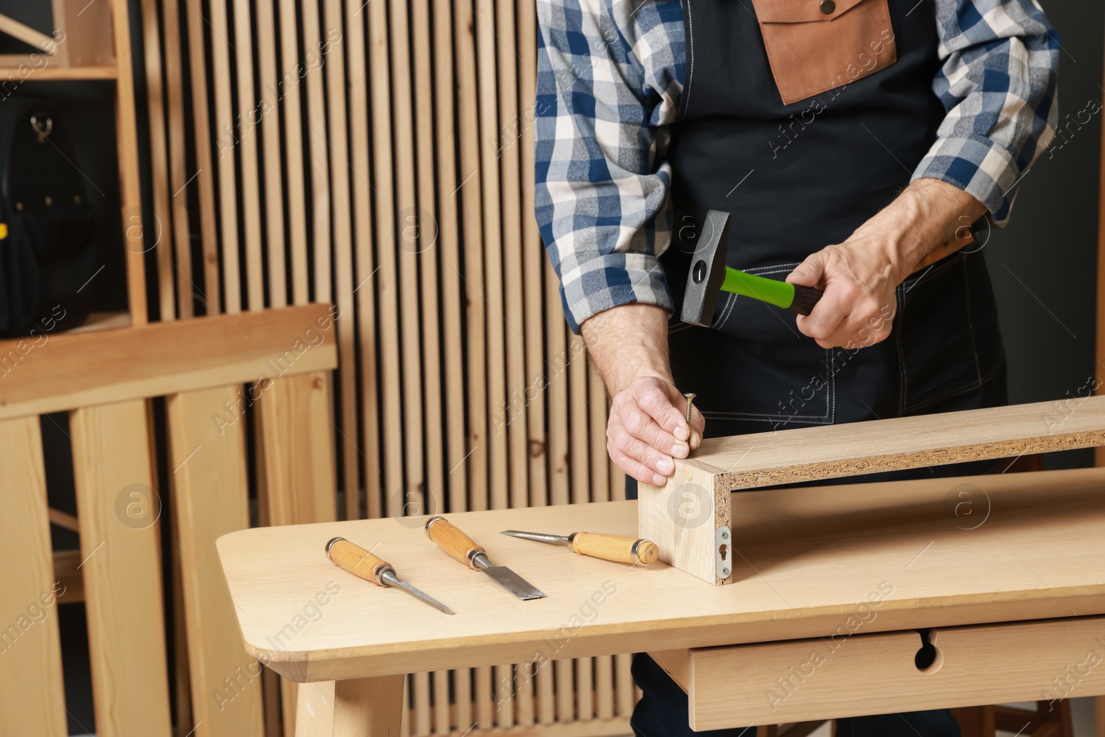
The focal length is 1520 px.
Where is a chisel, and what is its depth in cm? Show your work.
Location: (599, 545)
Opposite edges: (503, 532), (659, 554)
Apparent size = sqrt((659 - 503)^2 + (554 - 532)^2) = 158 px
Actual size ≈ 19.0 cm
Depth = focal length * actual size / apparent size = 1520 * 19.0 / 158 = 182.8 cm
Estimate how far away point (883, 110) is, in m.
2.197
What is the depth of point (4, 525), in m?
2.564
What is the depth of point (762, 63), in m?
2.173
